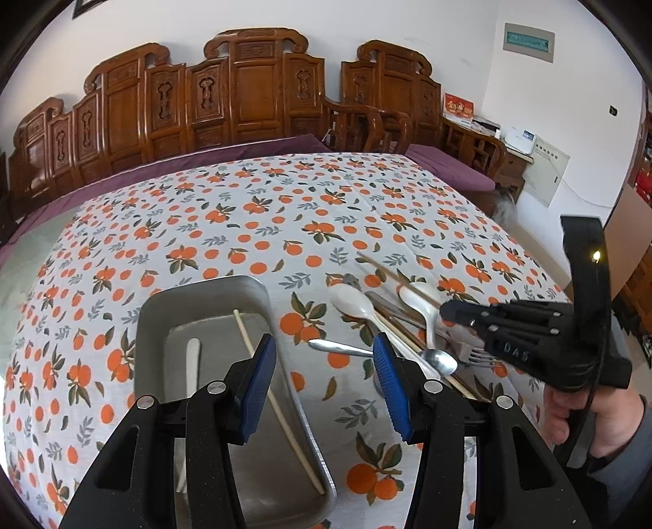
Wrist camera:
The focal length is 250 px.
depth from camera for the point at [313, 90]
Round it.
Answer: 41 inches
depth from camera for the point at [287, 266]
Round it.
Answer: 12 inches
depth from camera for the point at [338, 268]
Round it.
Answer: 13 inches
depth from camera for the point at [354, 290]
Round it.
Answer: 11 inches
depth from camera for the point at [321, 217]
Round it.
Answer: 16 inches
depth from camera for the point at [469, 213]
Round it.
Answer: 19 inches
